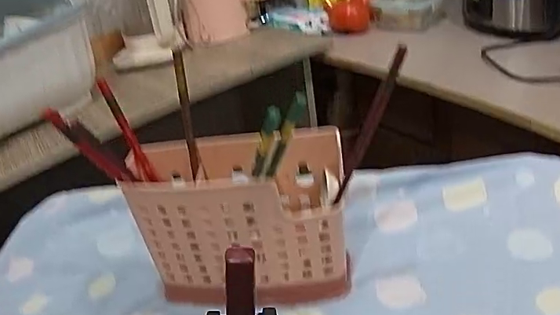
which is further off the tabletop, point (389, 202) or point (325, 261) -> Point (325, 261)
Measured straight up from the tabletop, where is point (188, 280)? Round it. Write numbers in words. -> One inch
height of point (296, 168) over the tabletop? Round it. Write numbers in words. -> Four inches
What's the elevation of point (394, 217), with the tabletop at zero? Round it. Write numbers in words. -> Zero inches
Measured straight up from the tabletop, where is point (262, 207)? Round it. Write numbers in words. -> Four inches
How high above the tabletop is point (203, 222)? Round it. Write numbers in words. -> Four inches
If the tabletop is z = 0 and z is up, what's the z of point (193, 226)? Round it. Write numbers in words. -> Four inches
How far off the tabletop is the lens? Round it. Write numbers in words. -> Thirteen inches
